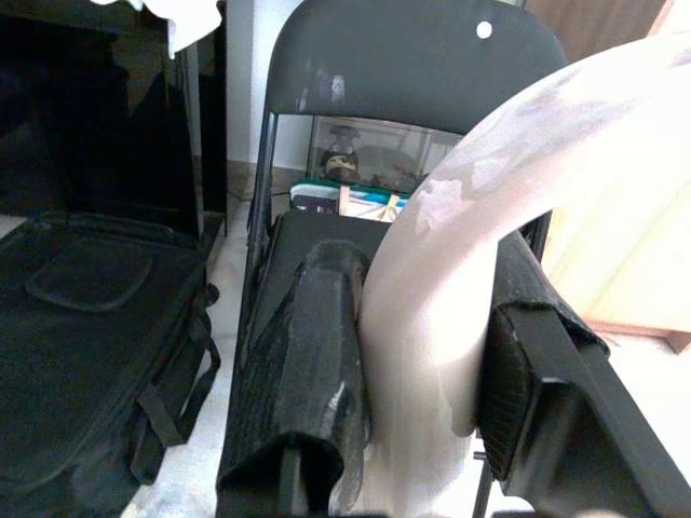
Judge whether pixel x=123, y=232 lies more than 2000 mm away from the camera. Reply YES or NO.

NO.

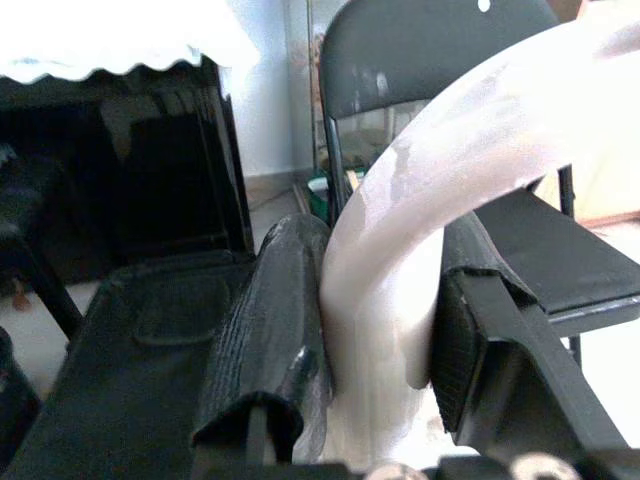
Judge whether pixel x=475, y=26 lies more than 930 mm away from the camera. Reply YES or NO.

NO.

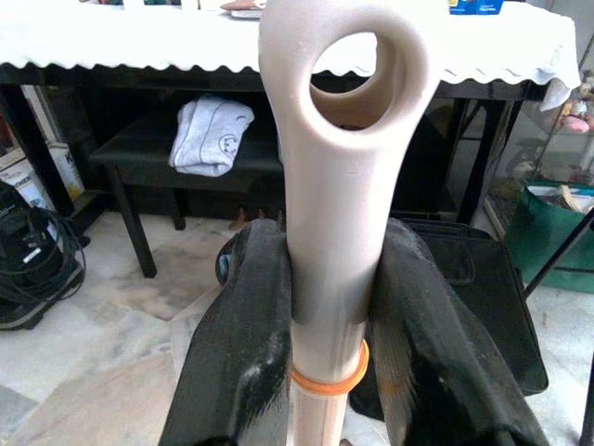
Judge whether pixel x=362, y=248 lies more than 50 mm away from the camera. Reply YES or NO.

YES.

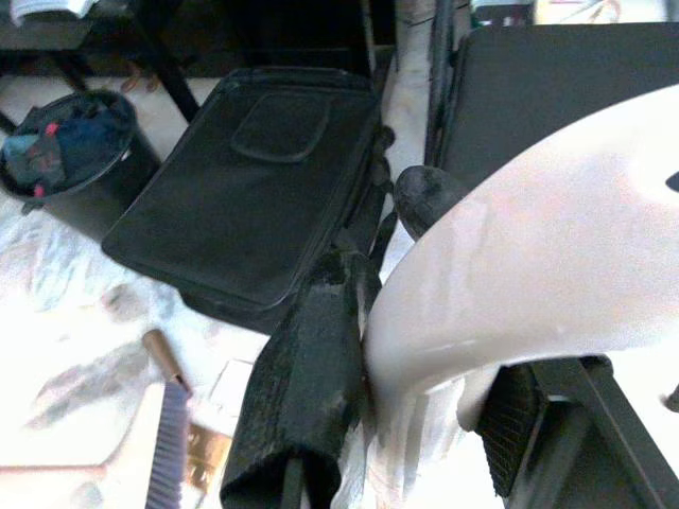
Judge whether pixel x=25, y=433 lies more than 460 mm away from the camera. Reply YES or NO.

YES.

